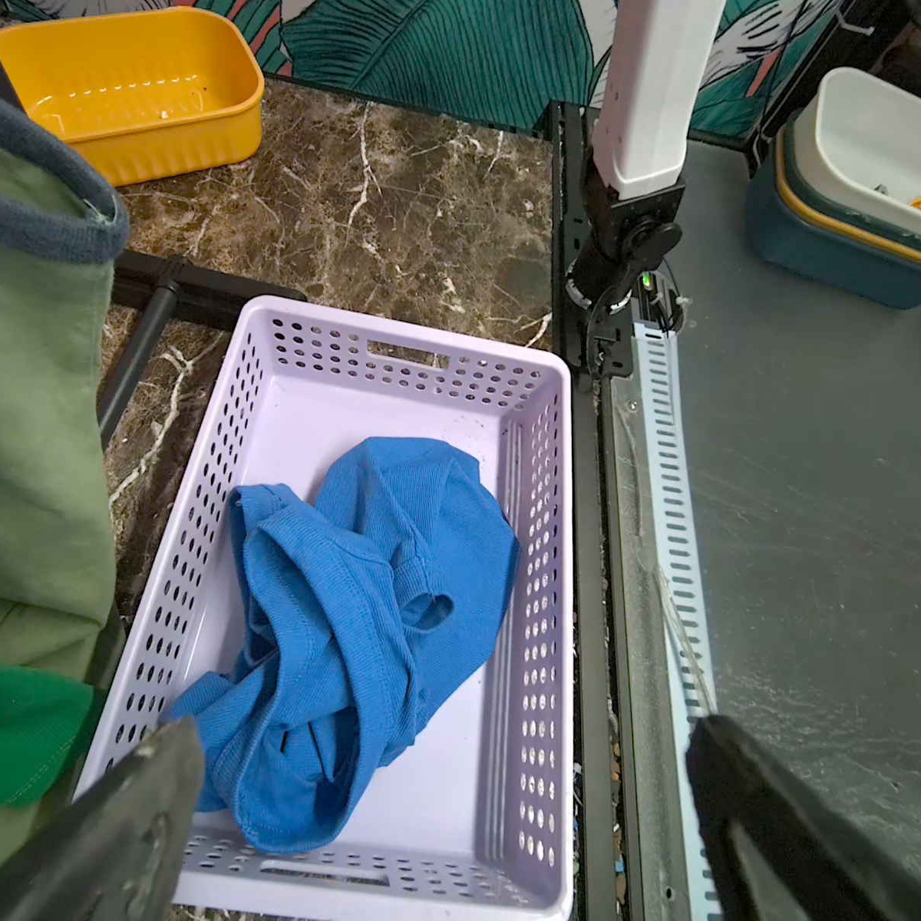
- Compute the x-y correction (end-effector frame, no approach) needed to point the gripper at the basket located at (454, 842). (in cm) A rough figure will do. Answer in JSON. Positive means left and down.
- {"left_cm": -1, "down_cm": 28}
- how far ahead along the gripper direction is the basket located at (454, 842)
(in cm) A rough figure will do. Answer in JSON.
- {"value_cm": 13}
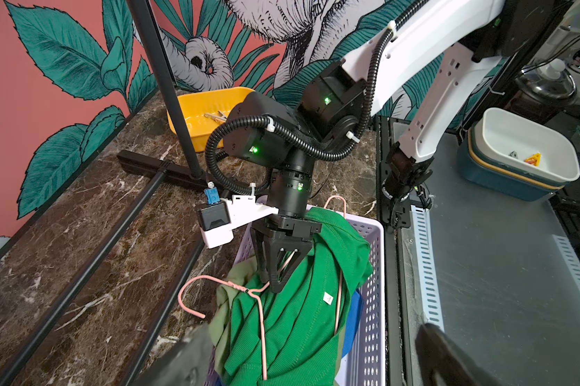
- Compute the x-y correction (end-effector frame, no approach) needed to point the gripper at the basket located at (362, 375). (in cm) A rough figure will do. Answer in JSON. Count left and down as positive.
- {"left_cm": -8, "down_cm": 32}
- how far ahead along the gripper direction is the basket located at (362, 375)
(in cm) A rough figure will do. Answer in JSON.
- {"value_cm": 16}
